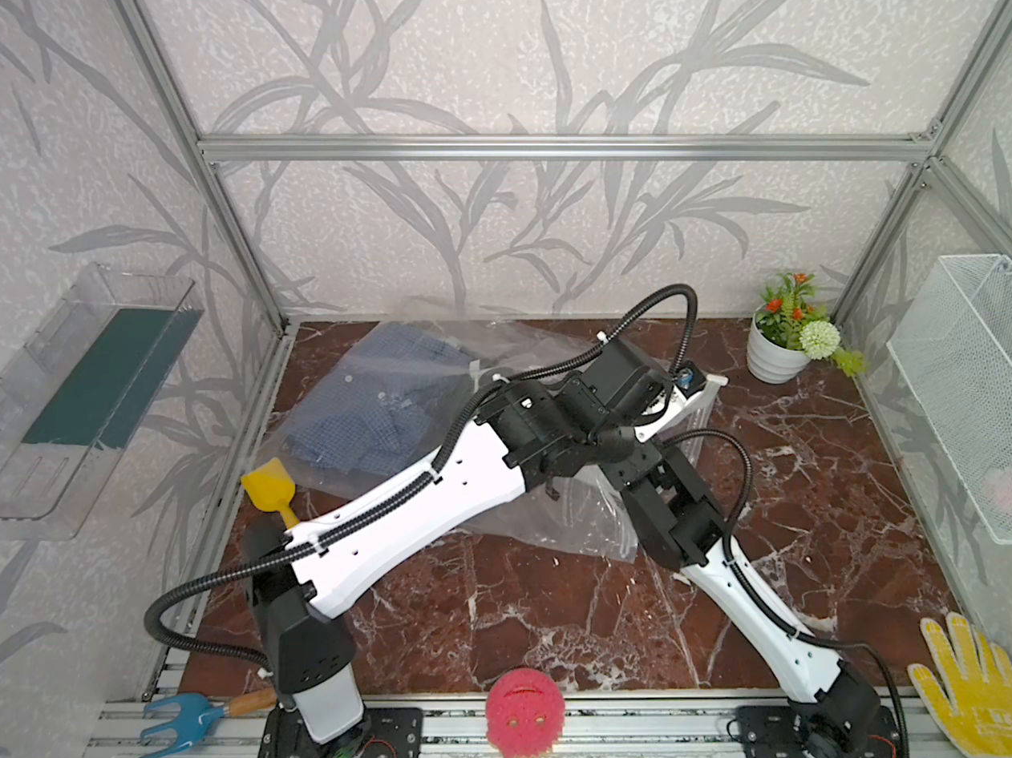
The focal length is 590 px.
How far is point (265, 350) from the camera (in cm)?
123.6
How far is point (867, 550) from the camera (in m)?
0.917
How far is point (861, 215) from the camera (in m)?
1.087
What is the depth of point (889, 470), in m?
1.011
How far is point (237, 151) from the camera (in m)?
0.950
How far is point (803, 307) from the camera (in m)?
1.049
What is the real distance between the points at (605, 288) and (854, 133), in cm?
50.5
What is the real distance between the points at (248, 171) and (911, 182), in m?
1.124
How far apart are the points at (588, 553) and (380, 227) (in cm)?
71.0
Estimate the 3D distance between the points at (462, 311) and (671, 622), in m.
0.727
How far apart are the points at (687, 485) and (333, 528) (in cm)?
43.1
